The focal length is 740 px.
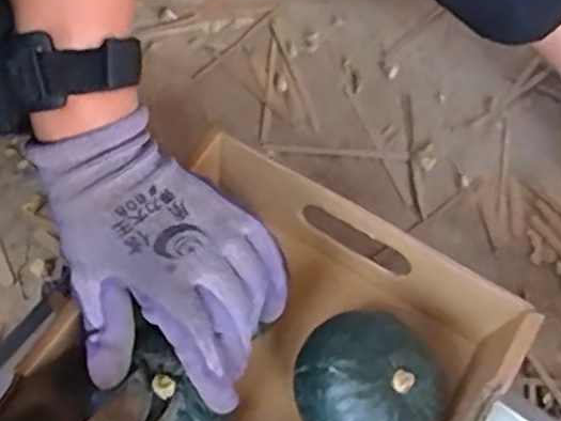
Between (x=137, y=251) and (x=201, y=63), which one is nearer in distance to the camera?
(x=137, y=251)

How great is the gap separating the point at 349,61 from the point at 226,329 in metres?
0.406

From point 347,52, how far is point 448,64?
0.091 meters

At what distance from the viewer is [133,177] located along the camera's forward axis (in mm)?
353

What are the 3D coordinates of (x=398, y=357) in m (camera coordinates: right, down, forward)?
(0.062, 0.080, 0.406)

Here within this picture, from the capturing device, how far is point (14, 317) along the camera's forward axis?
0.548 metres

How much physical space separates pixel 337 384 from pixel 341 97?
1.163 feet

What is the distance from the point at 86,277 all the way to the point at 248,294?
0.083 m

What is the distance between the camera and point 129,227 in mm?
342

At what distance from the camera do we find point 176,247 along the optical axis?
345 millimetres

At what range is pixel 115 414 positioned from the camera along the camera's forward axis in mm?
356

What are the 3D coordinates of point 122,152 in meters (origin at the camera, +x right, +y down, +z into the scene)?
(-0.077, -0.028, 0.352)

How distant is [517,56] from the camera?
0.737m

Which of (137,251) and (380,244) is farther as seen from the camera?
(380,244)

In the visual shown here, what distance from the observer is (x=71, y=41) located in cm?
33.1

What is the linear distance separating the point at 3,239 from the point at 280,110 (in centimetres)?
26.7

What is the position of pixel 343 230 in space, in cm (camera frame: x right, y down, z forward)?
(3.7, 1.3, 46.8)

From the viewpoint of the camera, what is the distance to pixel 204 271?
355 mm

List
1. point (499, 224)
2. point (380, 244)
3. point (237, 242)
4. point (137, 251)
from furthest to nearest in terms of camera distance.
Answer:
point (499, 224)
point (380, 244)
point (237, 242)
point (137, 251)

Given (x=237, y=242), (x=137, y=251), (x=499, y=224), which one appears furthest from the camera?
(x=499, y=224)

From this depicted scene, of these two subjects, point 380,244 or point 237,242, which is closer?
point 237,242

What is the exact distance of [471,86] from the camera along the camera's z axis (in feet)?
2.307

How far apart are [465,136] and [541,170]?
0.225 feet
